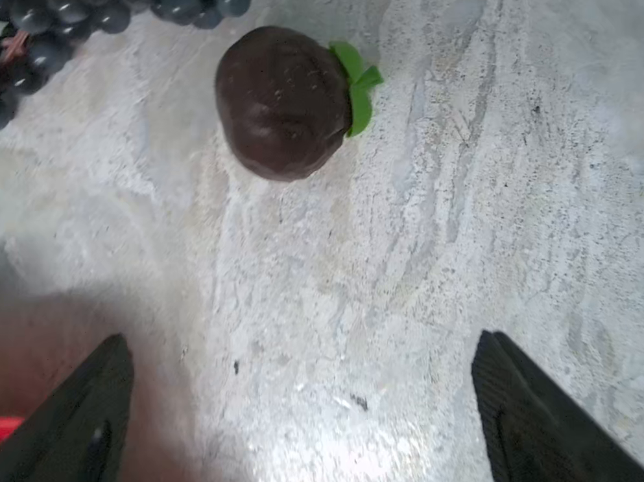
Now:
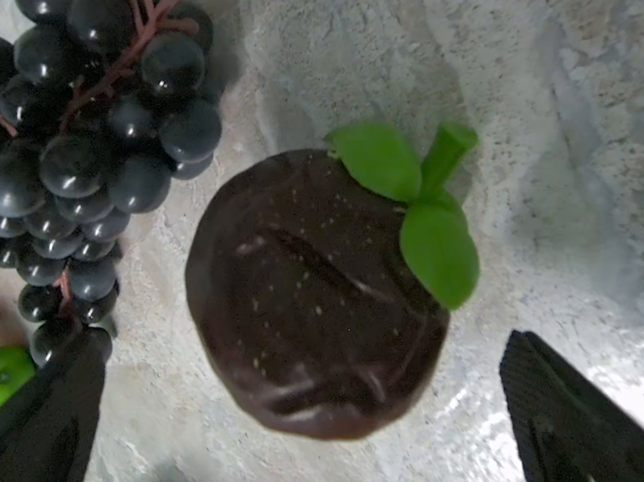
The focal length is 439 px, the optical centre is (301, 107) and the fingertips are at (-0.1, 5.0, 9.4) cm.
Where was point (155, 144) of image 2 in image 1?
out of view
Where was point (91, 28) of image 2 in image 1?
out of view
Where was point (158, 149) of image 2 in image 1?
out of view
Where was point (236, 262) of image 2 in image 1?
[278, 53]
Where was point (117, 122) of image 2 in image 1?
out of view
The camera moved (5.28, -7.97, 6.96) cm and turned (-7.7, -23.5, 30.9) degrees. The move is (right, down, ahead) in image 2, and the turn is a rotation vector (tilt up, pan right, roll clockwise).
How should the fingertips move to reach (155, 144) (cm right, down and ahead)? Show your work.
Same point in image 1: out of view, so can't triangulate
Estimated depth ≈ 13.2 cm
Right of the camera = (x - centre x) × depth / focal length = (155 - 301) × 13.2 / 439 = -4.4 cm
Down from the camera = (y - centre y) × depth / focal length = (144 - 107) × 13.2 / 439 = 1.1 cm
Offset = (right, down, depth) - fingertips = (-4.4, 1.1, 13.2) - (-0.1, 5.0, 9.4) = (-4.3, -3.9, 3.8) cm
Would the fingertips close on that exact spot? no
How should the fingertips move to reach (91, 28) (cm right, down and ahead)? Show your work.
Same point in image 1: out of view, so can't triangulate
Estimated depth ≈ 12.5 cm
Right of the camera ≈ -6.0 cm
Down from the camera ≈ -2.1 cm
Offset = (right, down, depth) - fingertips = (-6.0, -2.1, 12.5) - (-0.1, 5.0, 9.4) = (-5.9, -7.1, 3.1) cm
Would the fingertips close on that exact spot? no
